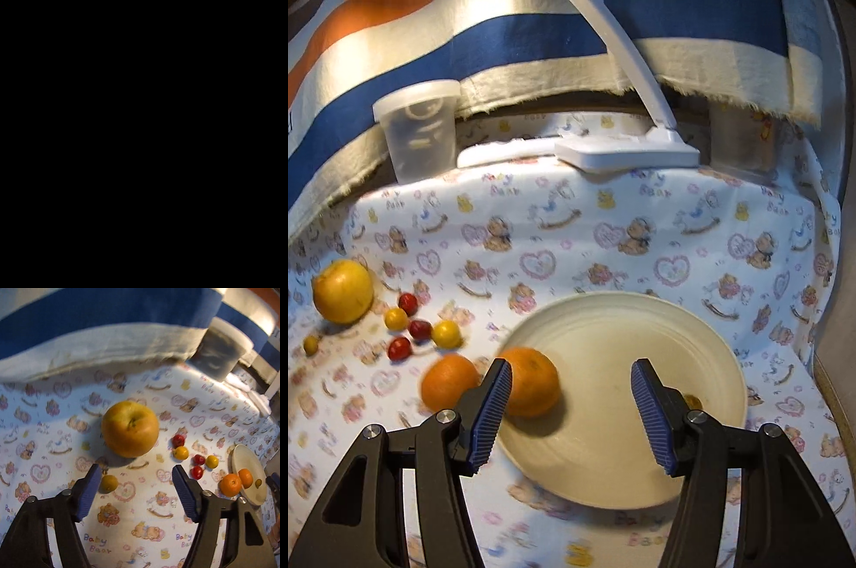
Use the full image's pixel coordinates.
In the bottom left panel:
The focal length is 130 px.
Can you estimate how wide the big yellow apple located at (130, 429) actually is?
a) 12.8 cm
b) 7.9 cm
b
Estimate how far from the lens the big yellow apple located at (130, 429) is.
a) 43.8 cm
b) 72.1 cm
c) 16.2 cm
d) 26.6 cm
c
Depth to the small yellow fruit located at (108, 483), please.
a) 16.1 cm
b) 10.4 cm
a
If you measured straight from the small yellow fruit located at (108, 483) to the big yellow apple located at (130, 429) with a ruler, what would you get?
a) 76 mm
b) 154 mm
a
